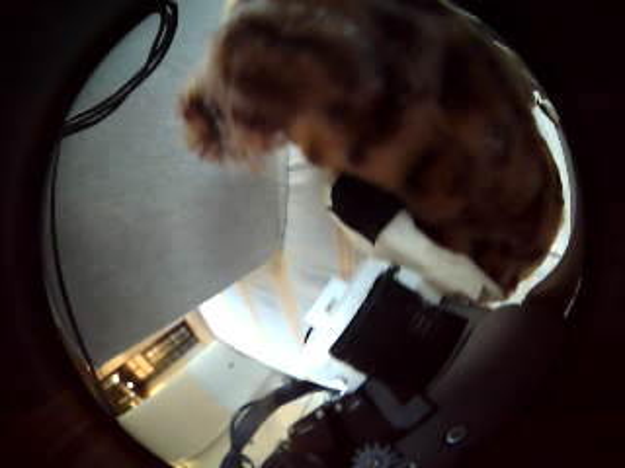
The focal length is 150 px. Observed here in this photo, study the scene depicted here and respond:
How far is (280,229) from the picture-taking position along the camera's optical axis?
0.12 meters

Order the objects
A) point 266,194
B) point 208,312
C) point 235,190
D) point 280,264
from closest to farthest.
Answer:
1. point 235,190
2. point 266,194
3. point 280,264
4. point 208,312

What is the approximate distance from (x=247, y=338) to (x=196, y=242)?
262mm

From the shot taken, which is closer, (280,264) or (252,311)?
(280,264)

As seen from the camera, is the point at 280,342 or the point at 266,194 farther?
the point at 280,342

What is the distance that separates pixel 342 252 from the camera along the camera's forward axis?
0.353ft

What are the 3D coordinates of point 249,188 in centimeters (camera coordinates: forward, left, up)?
(7.8, 3.5, 2.4)

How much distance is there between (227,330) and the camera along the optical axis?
250mm

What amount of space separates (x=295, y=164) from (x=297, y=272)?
0.09 metres

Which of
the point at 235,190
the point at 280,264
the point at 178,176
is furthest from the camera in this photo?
the point at 280,264

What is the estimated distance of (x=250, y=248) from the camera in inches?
3.54

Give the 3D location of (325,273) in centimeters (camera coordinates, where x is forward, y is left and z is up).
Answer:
(11.8, -1.2, -3.6)

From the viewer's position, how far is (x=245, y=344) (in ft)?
0.78

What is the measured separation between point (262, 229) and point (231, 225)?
2.6 cm

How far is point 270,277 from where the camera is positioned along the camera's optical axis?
146mm

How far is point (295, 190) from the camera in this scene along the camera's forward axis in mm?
110

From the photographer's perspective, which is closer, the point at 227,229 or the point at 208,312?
the point at 227,229

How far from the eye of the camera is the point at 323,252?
0.374 ft

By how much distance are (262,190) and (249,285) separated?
0.13 m

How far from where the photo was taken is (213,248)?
64 millimetres

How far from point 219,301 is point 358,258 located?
0.24 metres

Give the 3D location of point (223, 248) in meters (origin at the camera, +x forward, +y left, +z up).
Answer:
(0.069, 0.045, -0.009)
